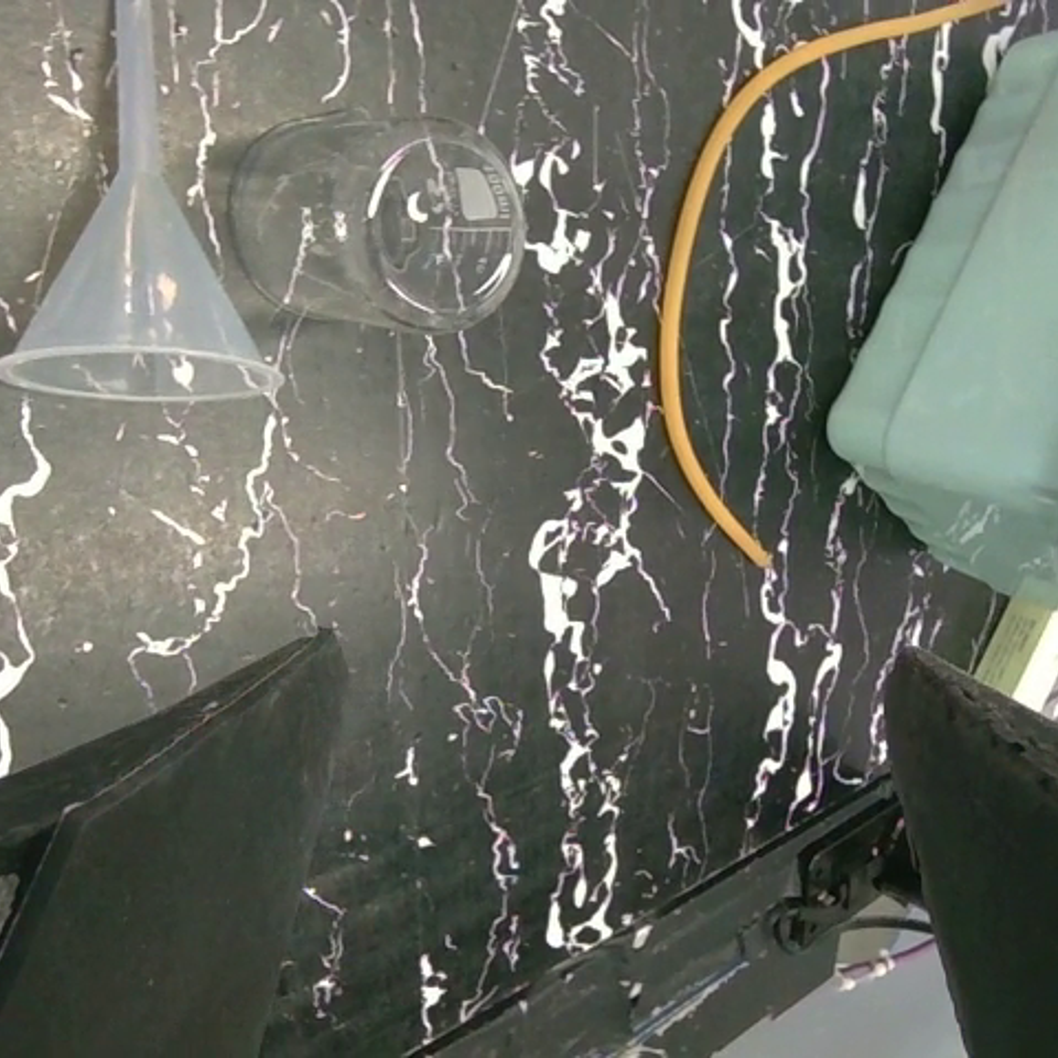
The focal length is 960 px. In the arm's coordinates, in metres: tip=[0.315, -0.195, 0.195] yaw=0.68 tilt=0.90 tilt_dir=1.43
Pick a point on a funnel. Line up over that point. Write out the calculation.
Funnel: pixel (135, 336)
Spot straight below the gripper: (194, 460)
Offset right in the image ≈ -0.019 m
Offset up in the image ≈ 0.039 m
Image right, in the arm's axes = (cos(yaw), sin(yaw)) = (cos(0.68), sin(0.68)) = (0.778, 0.629)
Image up, in the arm's axes = (-sin(yaw), cos(yaw)) = (-0.629, 0.778)
Move = offset right × image right + offset up × image up = -0.019 × (0.778, 0.629) + 0.039 × (-0.629, 0.778) = (-0.039, 0.018) m
Goal = tip + move = (0.315, -0.195) + (-0.039, 0.018) = (0.276, -0.177) m
Distance to move = √((-0.039)² + 0.018²) = 0.043 m
Lined up before the move (within 0.02 m)? 0.043 ≥ 0.02, so no
